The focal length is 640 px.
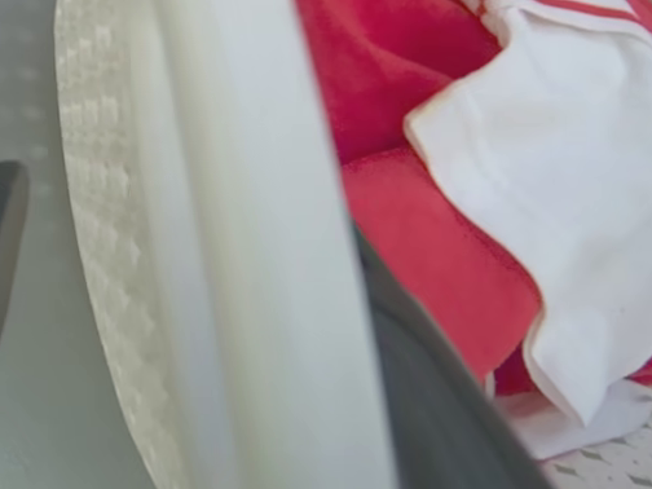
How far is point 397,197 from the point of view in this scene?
0.146m

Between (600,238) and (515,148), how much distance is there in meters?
0.035

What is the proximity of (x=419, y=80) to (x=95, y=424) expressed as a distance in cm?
13.6

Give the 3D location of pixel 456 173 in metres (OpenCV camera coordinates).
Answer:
(0.027, -0.015, 0.147)

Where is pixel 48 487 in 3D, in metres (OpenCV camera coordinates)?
(-0.081, 0.074, 0.184)

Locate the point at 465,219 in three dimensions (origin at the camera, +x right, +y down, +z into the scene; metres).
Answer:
(0.028, -0.006, 0.149)

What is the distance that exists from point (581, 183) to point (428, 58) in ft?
0.146

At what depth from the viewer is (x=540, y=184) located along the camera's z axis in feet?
0.516

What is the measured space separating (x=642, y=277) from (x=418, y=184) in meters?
0.070

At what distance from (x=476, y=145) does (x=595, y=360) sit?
0.217 ft

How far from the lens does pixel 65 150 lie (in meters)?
0.164

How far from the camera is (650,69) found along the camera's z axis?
16.8 centimetres

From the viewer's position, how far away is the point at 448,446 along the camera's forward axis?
73mm

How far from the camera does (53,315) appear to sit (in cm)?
17.8

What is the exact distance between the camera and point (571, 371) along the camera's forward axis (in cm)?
17.5

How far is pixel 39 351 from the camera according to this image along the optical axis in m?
0.176

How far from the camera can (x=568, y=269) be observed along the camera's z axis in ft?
0.547
